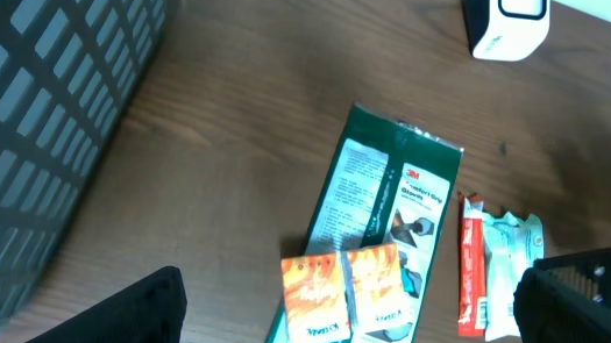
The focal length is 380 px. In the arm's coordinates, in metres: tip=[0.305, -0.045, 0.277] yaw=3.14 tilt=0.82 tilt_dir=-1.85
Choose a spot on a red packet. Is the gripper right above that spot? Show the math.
Red packet: at (473, 313)
Where the gripper would land: (259, 282)
Offset right in the picture ≈ 0.220 m
Offset up in the picture ≈ -0.030 m
Picture right, in the arm's axes = (cos(yaw), sin(yaw)) = (cos(3.14), sin(3.14)) = (-1.000, 0.002)
Picture up, in the arm's axes = (-sin(yaw), cos(yaw)) = (-0.002, -1.000)
Move = offset right × picture right + offset up × picture up = 0.220 × (-1.000, 0.002) + (-0.030) × (-0.002, -1.000) = (-0.220, 0.030) m
Goal = tip + move = (0.305, -0.045) + (-0.220, 0.030) = (0.085, -0.015) m
Length of the move = √((-0.220)² + 0.030²) = 0.222 m
Lined up (within 0.02 m)? 0.222 ≥ 0.02, so no
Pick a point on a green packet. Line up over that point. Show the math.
Green packet: at (382, 205)
Where the gripper would land: (259, 282)
Offset right in the picture ≈ 0.120 m
Offset up in the picture ≈ 0.079 m
Picture right, in the arm's axes = (cos(yaw), sin(yaw)) = (cos(3.14), sin(3.14)) = (-1.000, 0.002)
Picture up, in the arm's axes = (-sin(yaw), cos(yaw)) = (-0.002, -1.000)
Move = offset right × picture right + offset up × picture up = 0.120 × (-1.000, 0.002) + 0.079 × (-0.002, -1.000) = (-0.120, -0.079) m
Goal = tip + move = (0.305, -0.045) + (-0.120, -0.079) = (0.185, -0.124) m
Length of the move = √((-0.120)² + (-0.079)²) = 0.144 m
Already lined up (within 0.02 m)? 0.144 ≥ 0.02, so no
